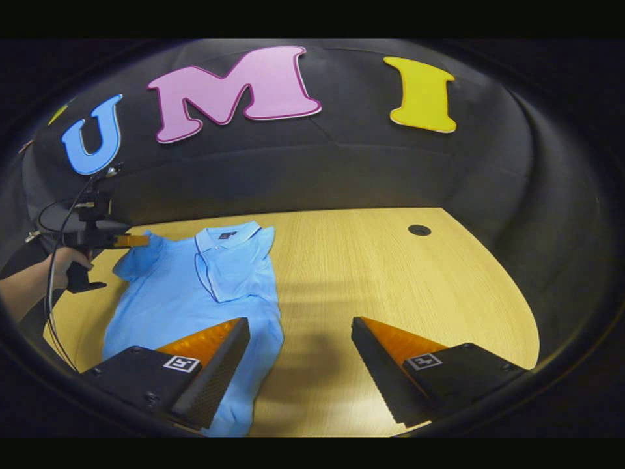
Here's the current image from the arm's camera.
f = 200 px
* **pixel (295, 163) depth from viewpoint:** 0.450 m
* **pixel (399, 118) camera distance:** 0.334 m
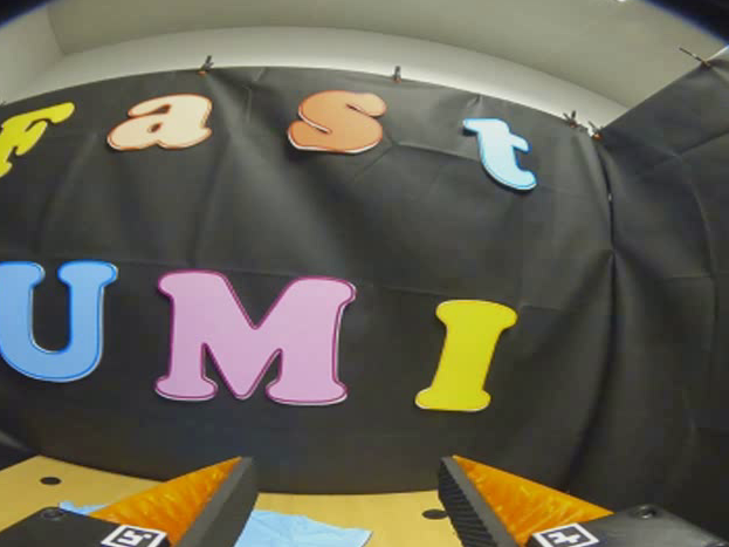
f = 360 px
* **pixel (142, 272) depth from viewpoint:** 0.553 m
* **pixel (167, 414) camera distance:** 0.573 m
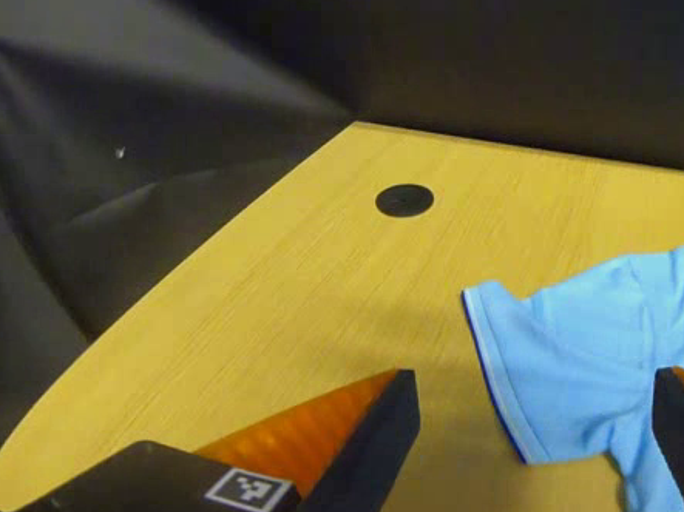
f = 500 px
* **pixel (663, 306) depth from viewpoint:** 0.288 m
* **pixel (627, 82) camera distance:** 0.334 m
